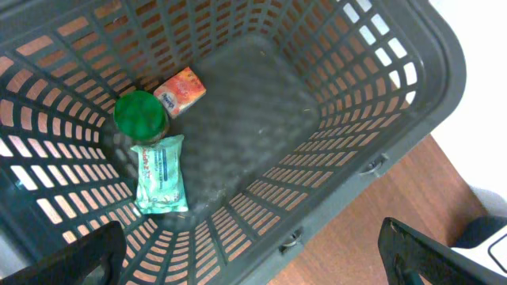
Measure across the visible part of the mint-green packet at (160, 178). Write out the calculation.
Real span ≈ 11.0 cm
Edge pixels: (157, 143), (163, 212)
Apparent span = √((163 − 157)² + (212 − 143)²) = 69 px
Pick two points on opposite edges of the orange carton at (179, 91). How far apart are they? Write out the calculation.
Real span ≈ 5.6 cm
Edge pixels: (170, 78), (190, 105)
Apparent span = √((190 − 170)² + (105 − 78)²) = 34 px
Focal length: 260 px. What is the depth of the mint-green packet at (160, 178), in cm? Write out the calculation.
Distance from the camera = focal length × real span ÷ apparent span = 260 × 11.0 ÷ 69 = 41.4 cm
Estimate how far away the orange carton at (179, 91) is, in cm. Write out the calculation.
Distance from the camera = focal length × real span ÷ apparent span = 260 × 5.6 ÷ 34 = 42.8 cm
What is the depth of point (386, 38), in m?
0.307
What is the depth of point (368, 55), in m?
0.342
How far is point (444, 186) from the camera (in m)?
0.577
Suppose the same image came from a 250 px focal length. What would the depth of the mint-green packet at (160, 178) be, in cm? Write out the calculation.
Distance from the camera = focal length × real span ÷ apparent span = 250 × 11.0 ÷ 69 = 39.9 cm
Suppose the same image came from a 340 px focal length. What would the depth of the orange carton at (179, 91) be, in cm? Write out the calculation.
Distance from the camera = focal length × real span ÷ apparent span = 340 × 5.6 ÷ 34 = 56.0 cm
